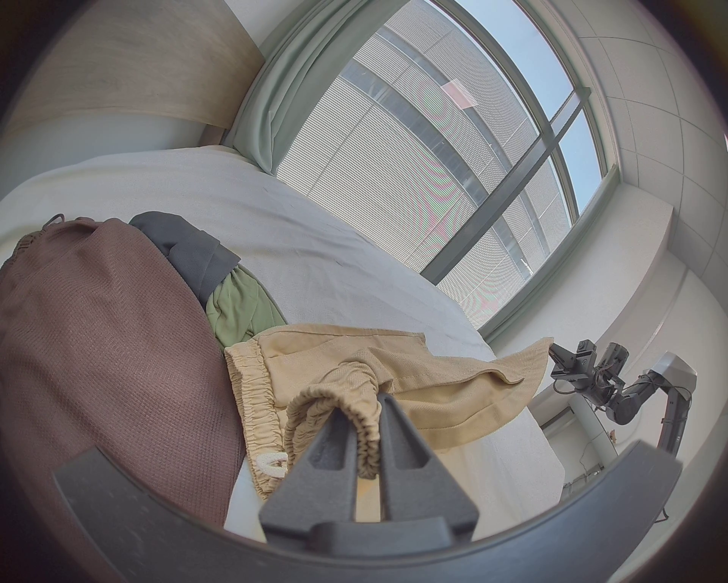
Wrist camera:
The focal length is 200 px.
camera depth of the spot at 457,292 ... 1644 mm
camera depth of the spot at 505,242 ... 1440 mm
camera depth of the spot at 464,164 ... 1101 mm
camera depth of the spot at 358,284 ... 531 mm
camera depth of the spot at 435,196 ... 1198 mm
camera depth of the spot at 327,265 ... 494 mm
